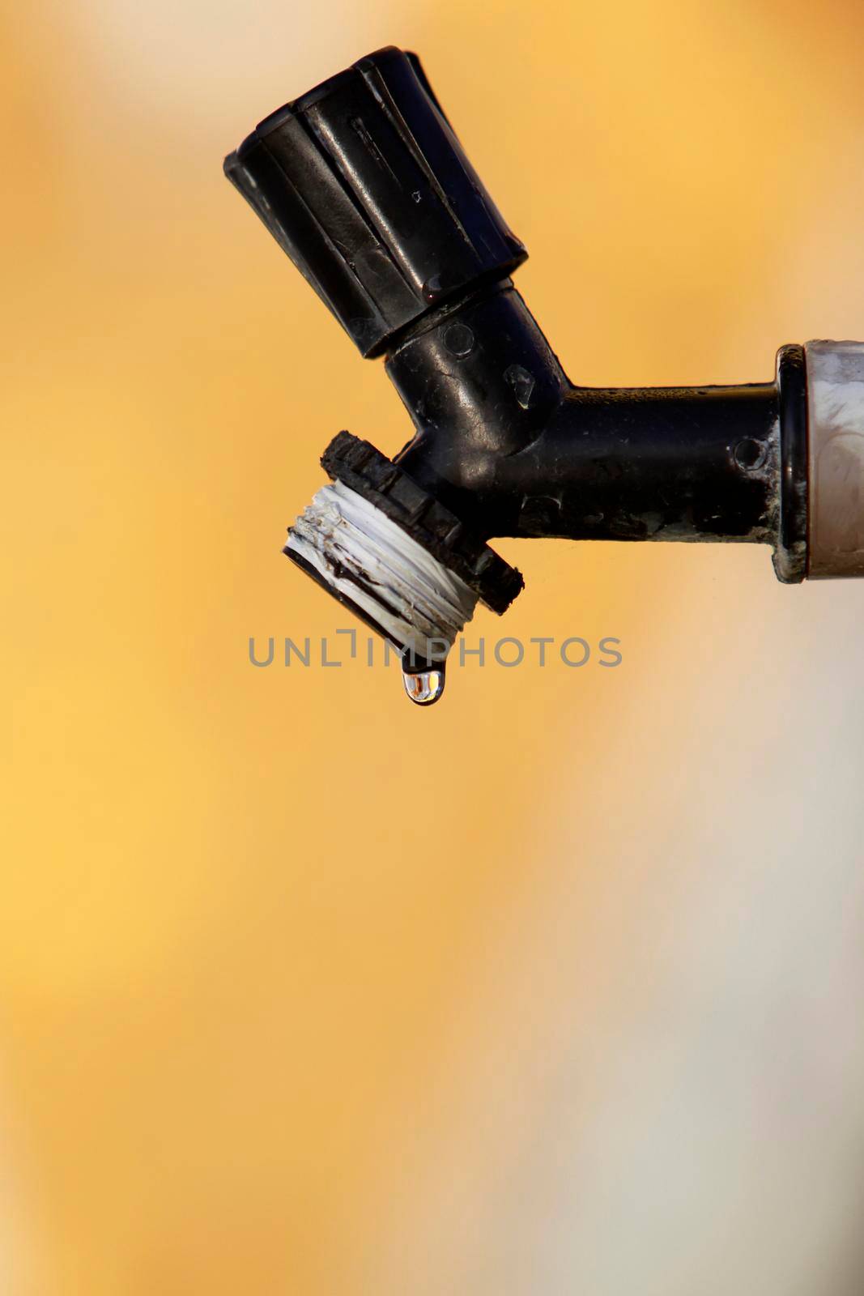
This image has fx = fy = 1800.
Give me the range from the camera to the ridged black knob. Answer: 23.2 centimeters
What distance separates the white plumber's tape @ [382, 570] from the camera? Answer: 22.8 centimeters
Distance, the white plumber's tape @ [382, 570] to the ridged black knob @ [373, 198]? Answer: 4.9 centimeters
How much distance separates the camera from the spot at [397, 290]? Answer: 23.4 centimeters
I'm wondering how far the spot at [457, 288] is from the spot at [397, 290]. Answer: 0.8 centimeters
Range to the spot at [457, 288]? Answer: 23.3 centimeters
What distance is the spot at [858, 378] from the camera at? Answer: 22.6 centimeters
